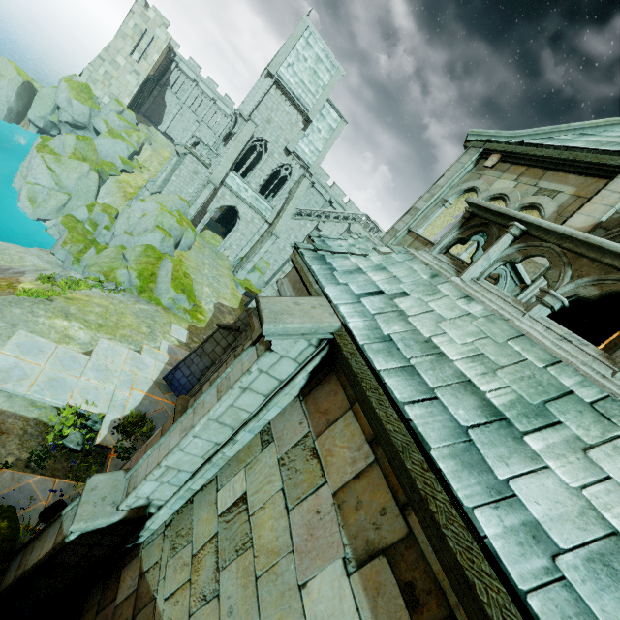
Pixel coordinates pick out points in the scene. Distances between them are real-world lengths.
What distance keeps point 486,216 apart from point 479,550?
4.40 m

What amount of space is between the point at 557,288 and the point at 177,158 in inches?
1262

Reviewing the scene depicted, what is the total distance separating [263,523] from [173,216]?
2265 cm

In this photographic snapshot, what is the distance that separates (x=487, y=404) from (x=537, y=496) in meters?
0.77

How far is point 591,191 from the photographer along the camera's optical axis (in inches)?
246

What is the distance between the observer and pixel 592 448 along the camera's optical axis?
229 centimetres

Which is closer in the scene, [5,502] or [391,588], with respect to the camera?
[391,588]

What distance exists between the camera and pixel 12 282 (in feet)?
45.6

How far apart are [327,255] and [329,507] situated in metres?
3.86

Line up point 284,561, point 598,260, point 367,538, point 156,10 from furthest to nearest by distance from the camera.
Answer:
point 156,10
point 598,260
point 284,561
point 367,538

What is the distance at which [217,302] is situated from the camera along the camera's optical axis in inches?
914

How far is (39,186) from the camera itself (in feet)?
90.3

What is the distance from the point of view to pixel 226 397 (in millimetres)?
4141

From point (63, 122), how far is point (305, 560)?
5556 cm

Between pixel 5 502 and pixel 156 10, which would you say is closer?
pixel 5 502

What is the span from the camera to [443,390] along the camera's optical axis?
282 cm

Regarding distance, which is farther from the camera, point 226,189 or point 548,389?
point 226,189

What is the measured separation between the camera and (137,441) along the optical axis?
10094mm

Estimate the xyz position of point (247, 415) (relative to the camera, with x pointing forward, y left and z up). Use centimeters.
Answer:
(438, 88, -149)

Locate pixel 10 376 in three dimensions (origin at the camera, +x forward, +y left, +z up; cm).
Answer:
(895, 866, -192)

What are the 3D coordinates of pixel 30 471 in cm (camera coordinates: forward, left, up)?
(779, 702, -405)

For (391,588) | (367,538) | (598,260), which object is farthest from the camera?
(598,260)

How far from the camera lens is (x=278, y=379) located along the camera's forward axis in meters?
4.19
